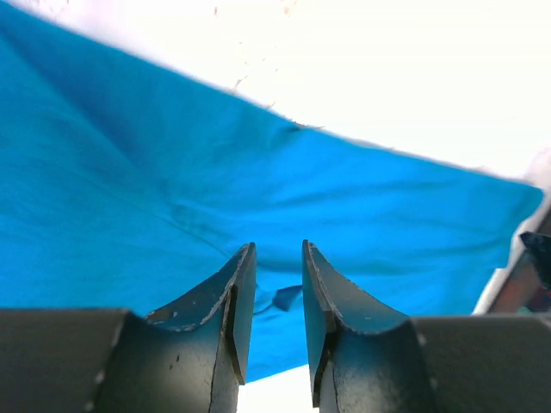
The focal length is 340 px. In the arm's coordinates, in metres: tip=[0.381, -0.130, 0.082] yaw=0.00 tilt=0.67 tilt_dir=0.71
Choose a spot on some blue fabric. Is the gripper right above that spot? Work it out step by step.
Blue fabric: pixel (140, 174)
Spot straight below the gripper: (223, 200)
Error right in the picture ≈ -0.042 m
Error up in the picture ≈ 0.024 m
Picture right, in the arm's axes = (cos(yaw), sin(yaw)) = (cos(0.00), sin(0.00)) = (1.000, 0.000)
Picture up, in the arm's axes = (-sin(yaw), cos(yaw)) = (0.000, 1.000)
Move = error right * picture right + error up * picture up = -0.042 * (1.000, 0.000) + 0.024 * (0.000, 1.000) = (-0.042, 0.024) m
Goal = tip + move = (0.381, -0.130) + (-0.042, 0.024) = (0.339, -0.106) m
Distance to move = sqrt((-0.042)^2 + 0.024^2) = 0.048 m
Lined up (within 0.02 m)? 0.048 >= 0.02, so no
